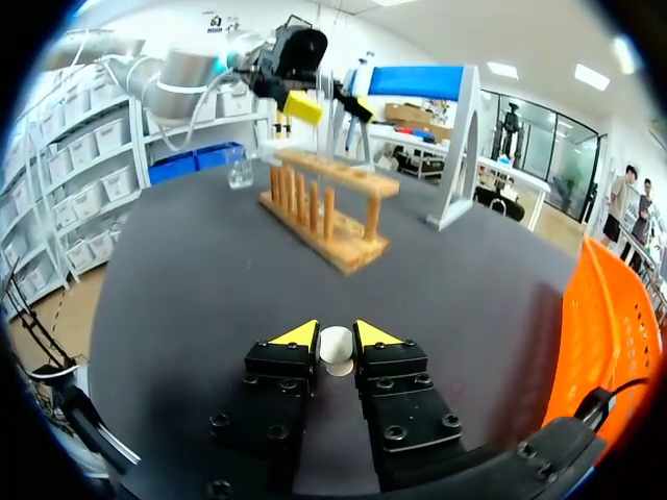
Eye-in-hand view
Prompt: Give the depth of the point at <208, 143> relative to the camera. I need it in centimeters. Roughly is fine.
Response: 182 cm

Prompt: Could you tell me how far apart the point at <272, 136> and the point at <183, 384> really are in centimeters? Roughly is fine.
Response: 200 cm

Prompt: Are the camera and the point at <488, 148> separated by more than 700 cm?
Response: nope

